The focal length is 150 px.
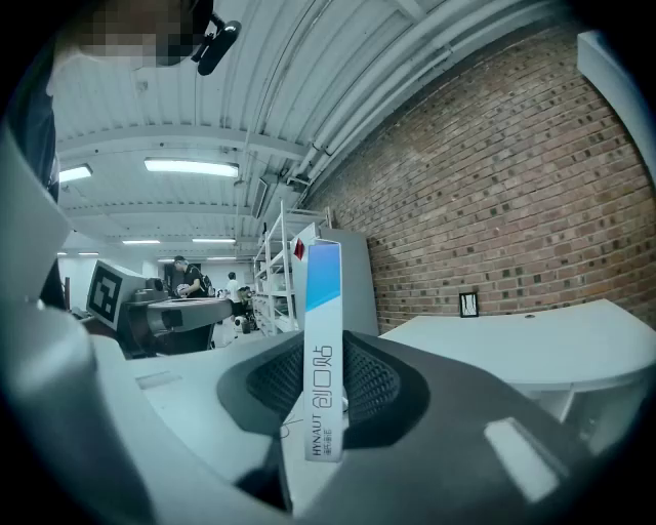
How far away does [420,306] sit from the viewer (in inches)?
39.89

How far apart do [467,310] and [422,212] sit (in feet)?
2.344

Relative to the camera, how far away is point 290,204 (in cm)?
267.0

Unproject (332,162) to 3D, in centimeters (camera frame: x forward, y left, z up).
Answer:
(188.6, -5.4, 125.8)

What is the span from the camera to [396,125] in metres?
1.079

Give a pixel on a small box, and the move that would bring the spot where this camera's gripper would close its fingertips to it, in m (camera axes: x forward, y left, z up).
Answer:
(322,307), offset (-0.008, -0.003, 0.020)

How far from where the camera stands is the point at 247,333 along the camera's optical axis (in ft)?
10.943

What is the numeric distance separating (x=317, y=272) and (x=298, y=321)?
1405mm

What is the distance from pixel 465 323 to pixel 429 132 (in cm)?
131.6

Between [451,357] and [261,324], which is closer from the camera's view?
[451,357]

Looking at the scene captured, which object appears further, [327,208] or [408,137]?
[327,208]

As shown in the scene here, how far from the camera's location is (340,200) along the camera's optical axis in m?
1.805

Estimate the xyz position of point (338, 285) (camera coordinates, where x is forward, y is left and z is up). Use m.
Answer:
(0.101, -0.007, -0.019)

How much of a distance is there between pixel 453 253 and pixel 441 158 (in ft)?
2.175

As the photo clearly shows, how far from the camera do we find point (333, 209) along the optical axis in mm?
1943

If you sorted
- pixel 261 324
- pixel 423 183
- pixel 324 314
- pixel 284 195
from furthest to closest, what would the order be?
pixel 261 324
pixel 284 195
pixel 423 183
pixel 324 314

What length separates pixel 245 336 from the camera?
3.105m

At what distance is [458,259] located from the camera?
799mm
